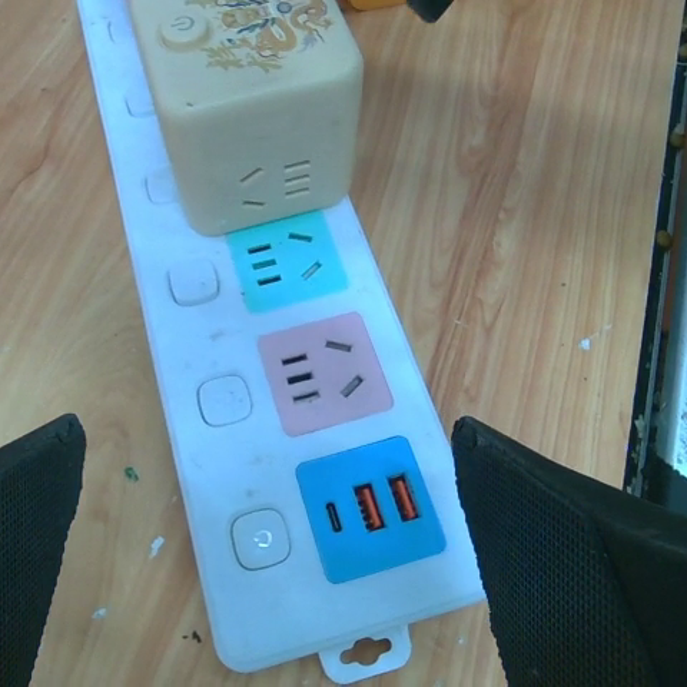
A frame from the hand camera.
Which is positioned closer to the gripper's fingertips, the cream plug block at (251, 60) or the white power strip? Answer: The white power strip.
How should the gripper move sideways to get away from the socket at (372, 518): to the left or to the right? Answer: Left.
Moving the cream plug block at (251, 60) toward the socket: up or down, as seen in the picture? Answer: Down.
